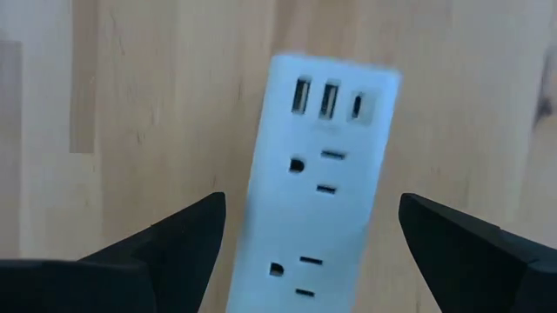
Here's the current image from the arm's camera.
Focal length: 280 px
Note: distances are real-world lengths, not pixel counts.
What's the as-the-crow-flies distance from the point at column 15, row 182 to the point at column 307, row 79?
Approx. 18.3 cm

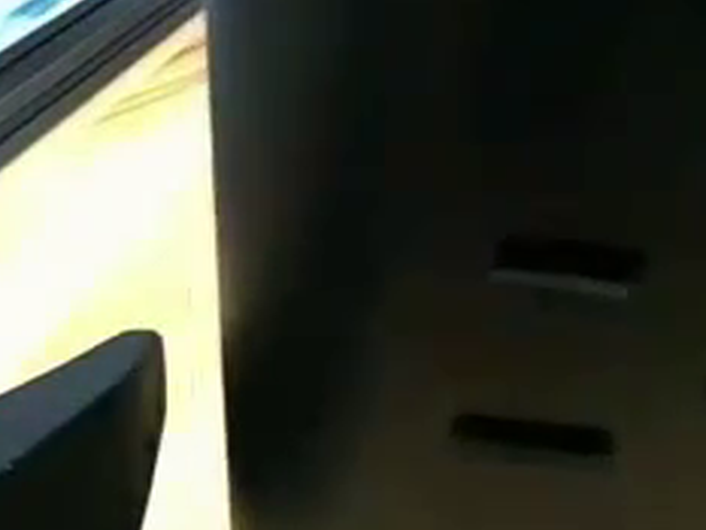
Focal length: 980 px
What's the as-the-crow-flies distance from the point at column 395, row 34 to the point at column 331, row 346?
Approx. 2.5 cm

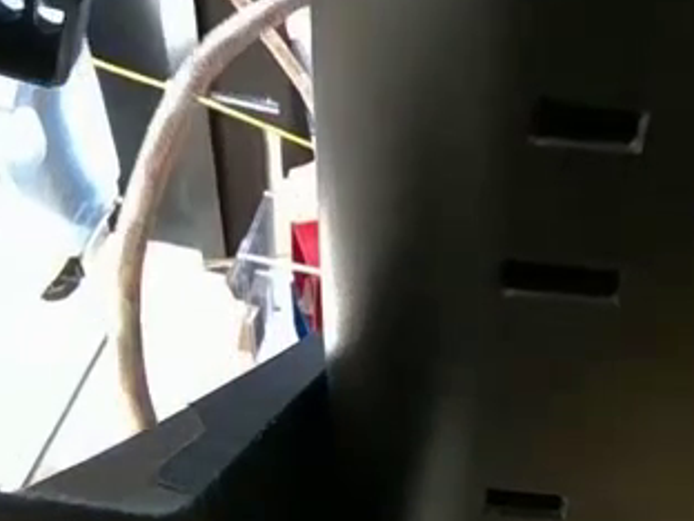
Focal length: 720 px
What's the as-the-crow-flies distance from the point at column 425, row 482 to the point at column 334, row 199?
Approx. 3.2 cm

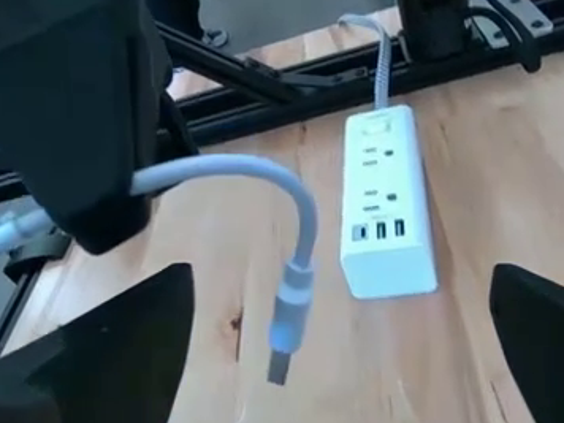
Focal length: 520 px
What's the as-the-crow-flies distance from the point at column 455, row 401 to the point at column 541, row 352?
Approx. 16.9 cm

